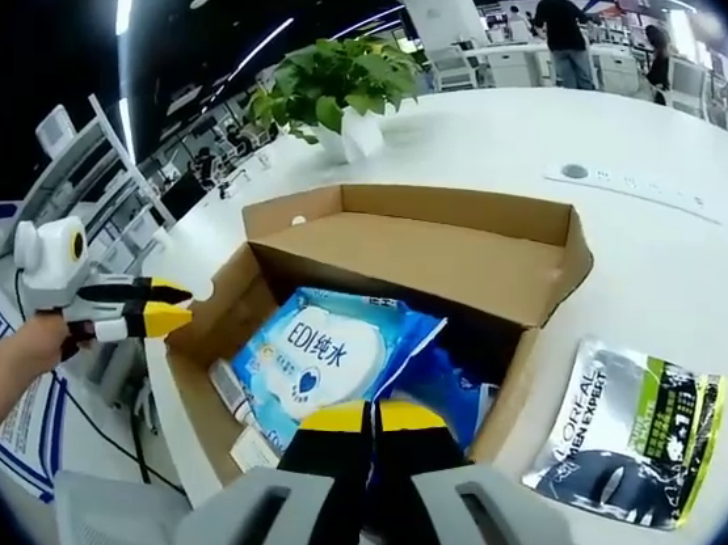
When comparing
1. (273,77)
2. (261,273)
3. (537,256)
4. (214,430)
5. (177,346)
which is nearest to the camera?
(214,430)

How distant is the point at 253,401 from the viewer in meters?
0.18

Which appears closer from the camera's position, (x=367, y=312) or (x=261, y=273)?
(x=367, y=312)

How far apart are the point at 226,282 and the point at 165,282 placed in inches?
2.77

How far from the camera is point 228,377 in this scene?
0.24m

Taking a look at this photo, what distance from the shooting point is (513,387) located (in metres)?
0.09

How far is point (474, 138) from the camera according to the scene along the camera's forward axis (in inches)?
17.85

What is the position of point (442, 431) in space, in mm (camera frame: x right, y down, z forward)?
(25, 52, 76)

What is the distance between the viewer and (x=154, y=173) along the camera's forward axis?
453.7 centimetres

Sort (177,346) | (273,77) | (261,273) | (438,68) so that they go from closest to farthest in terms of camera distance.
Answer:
1. (177,346)
2. (261,273)
3. (273,77)
4. (438,68)

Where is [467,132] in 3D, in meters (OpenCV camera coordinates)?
(0.209, -0.286, 0.483)

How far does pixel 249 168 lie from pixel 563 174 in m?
1.29

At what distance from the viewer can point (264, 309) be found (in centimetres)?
32.2

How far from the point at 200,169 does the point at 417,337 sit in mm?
5887

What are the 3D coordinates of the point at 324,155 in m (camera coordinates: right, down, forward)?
(-0.115, -0.340, 0.743)

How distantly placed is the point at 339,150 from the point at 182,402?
571 mm

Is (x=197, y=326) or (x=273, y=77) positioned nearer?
(x=197, y=326)

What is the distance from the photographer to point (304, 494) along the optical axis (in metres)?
0.05

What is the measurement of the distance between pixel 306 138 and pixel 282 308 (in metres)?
0.58

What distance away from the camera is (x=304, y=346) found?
7.06 inches

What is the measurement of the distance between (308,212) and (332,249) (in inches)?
5.74

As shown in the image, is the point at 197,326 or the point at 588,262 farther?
the point at 197,326

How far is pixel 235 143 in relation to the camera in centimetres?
516.1
